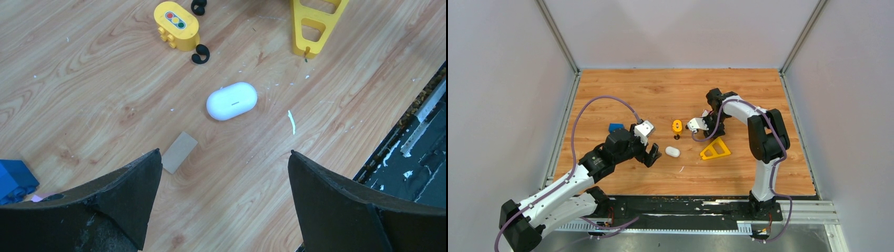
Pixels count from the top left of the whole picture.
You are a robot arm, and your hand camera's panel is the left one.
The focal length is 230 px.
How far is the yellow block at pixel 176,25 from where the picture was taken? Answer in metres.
0.288 m.
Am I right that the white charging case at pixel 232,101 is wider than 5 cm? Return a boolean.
False
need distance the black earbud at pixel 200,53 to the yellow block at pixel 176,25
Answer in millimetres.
45 mm.
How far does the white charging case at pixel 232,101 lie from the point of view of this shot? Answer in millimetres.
283 mm.
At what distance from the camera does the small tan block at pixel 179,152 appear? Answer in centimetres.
27.8 cm.
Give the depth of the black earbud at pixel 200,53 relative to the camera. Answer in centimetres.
31.0 cm.
